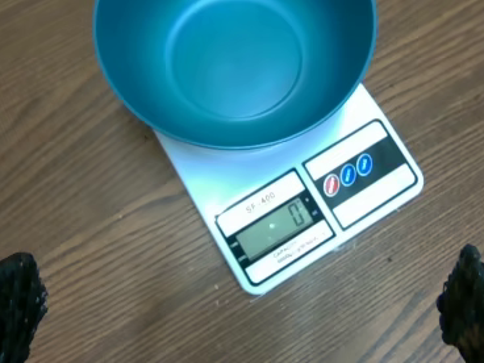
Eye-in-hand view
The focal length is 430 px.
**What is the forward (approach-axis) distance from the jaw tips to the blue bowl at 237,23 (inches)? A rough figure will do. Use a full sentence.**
The blue bowl at 237,23 lies ahead of the gripper tips, along the gripper axis, by 10 in.

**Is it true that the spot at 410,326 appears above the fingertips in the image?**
No.

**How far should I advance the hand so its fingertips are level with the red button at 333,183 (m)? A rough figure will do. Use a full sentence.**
Along the gripper's pointing direction, the red button at 333,183 lies ahead of the fingertips by 0.19 m.

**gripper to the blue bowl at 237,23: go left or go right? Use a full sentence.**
For alignment with the blue bowl at 237,23, the direction of travel is left.

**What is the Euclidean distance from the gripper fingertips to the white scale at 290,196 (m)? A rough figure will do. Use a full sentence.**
The straight-line distance between the gripper tips and the white scale at 290,196 is 0.21 m.

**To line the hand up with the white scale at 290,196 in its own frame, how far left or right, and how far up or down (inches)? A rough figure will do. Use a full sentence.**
To center the white scale at 290,196 on the tool axis, the gripper moves 1 in to the right and 4 in down.

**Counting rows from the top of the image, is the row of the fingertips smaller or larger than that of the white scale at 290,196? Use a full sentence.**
The row number is larger for the fingertips.

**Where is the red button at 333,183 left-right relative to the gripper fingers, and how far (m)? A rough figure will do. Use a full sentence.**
Lining my fingers up with the red button at 333,183 takes a sideways move of 0.06 m to the right.

